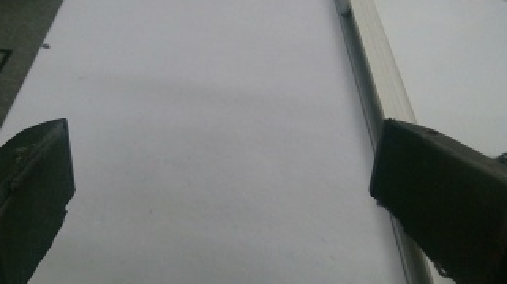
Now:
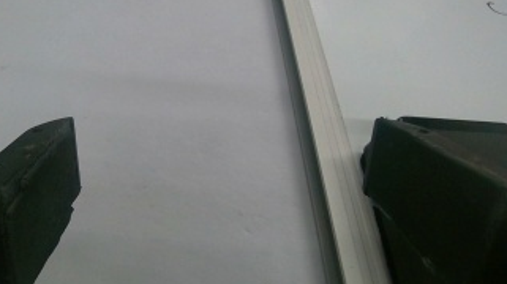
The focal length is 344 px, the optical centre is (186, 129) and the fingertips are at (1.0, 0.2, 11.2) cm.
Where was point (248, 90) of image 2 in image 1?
[321, 109]
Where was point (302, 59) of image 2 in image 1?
[378, 78]
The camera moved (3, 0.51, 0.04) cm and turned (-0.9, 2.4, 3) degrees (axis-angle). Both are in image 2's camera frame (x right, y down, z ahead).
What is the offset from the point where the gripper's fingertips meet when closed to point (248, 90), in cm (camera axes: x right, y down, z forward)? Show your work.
Same point in image 1: (321, 109)
Lens distortion: small
Without the rotation = (321, 109) rotated by (0.9, -2.4, -3) degrees = (303, 97)
Disparity in x = 303 - 248 = 55 px
Pixels from centre = 303 - 186 = 117 px
Depth = (focal length · move right - pixels from centre · move ahead) / disparity = (344 · 3 - 117 · 0.04) / 55 = (1032 - 4.68) / 55 = 1027.32 / 55 = 18.7 cm
Right of the camera = (x - centre x) · depth / focal length = (248 - 186) · 18.7 / 344 = 3.4 cm
Down from the camera = (y - centre y) · depth / focal length = (90 - 129) · 18.7 / 344 = -2.1 cm
Offset = (right, down, depth) - fingertips = (3.4, -2.1, 18.7) - (1.0, 0.2, 11.2) = (2.4, -2.3, 7.5) cm
Would closing now pinch that exact spot? no
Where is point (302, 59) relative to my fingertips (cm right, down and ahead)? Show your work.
Same point in image 1: (378, 78)
Lens distortion: small
Without the rotation = (378, 78) rotated by (0.9, -2.4, -3) degrees = (357, 64)
Disparity in x = 357 - 302 = 55 px
Pixels from centre = 357 - 186 = 171 px
Depth = (focal length · move right - pixels from centre · move ahead) / disparity = (344 · 3 - 171 · 0.04) / 55 = (1032 - 6.84) / 55 = 1025.16 / 55 = 18.6 cm
Right of the camera = (x - centre x) · depth / focal length = (302 - 186) · 18.6 / 344 = 6.3 cm
Down from the camera = (y - centre y) · depth / focal length = (59 - 129) · 18.6 / 344 = -3.8 cm
Offset = (right, down, depth) - fingertips = (6.3, -3.8, 18.6) - (1.0, 0.2, 11.2) = (5.3, -4.0, 7.4) cm
Would closing now pinch that exact spot? no
